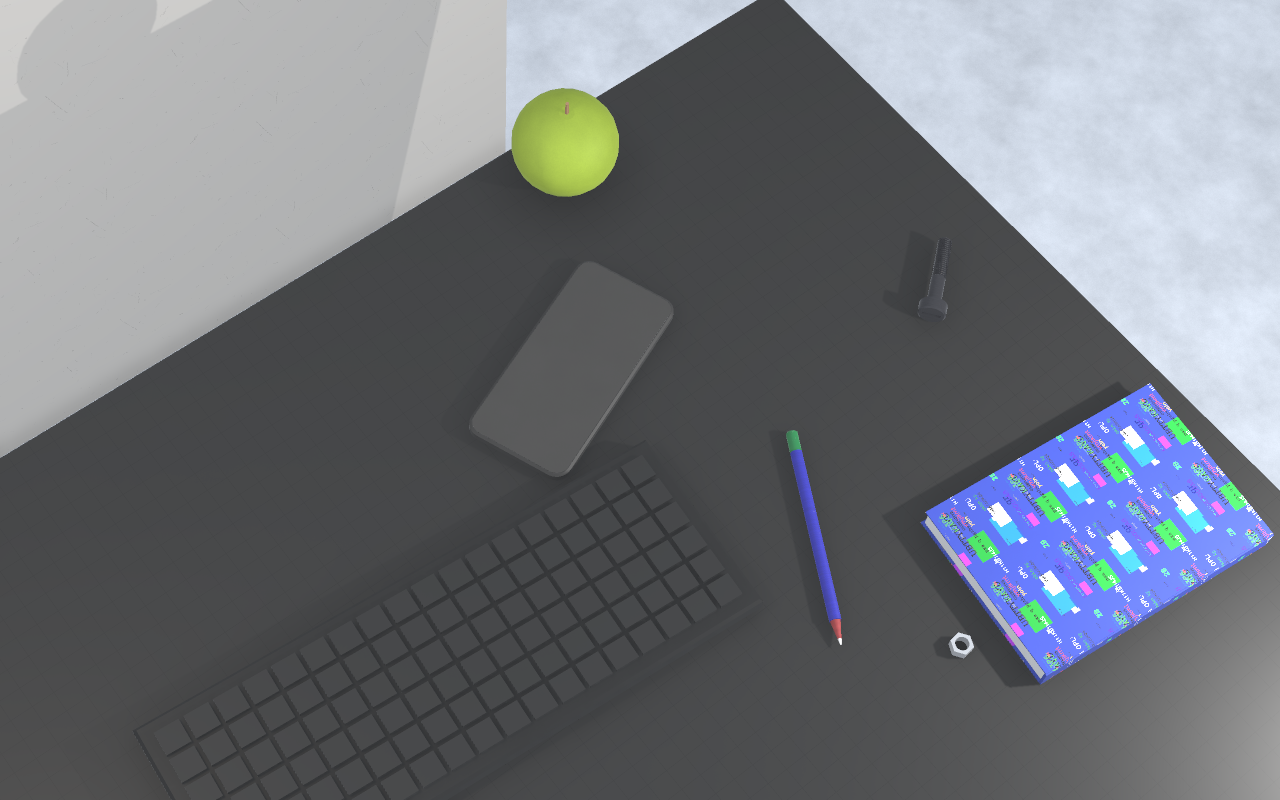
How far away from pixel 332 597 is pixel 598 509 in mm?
171

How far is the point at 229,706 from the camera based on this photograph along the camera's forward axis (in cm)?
114.0

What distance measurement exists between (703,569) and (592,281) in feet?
0.72

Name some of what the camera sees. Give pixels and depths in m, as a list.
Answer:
- book (1095,531): 1.230 m
- pen (814,532): 1.227 m

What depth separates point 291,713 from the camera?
1.14 m

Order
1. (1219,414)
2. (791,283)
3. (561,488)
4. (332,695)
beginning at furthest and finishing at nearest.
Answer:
(1219,414) > (791,283) > (561,488) > (332,695)

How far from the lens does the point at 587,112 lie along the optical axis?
51.01 inches

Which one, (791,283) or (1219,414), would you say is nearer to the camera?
(791,283)

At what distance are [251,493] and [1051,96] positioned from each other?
123.8cm

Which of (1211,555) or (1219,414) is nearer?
(1211,555)

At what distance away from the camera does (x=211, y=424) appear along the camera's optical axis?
4.078ft

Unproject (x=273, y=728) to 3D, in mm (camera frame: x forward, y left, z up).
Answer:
(1135, 212, -190)

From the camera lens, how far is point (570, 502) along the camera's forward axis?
47.98 inches

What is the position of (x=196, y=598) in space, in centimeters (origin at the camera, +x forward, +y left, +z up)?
(118.8, 26.9, -12.0)

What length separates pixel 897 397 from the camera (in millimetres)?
1285

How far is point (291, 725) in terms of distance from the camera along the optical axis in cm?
113.7

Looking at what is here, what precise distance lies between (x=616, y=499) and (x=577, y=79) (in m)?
1.00

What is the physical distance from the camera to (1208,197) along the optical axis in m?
2.12
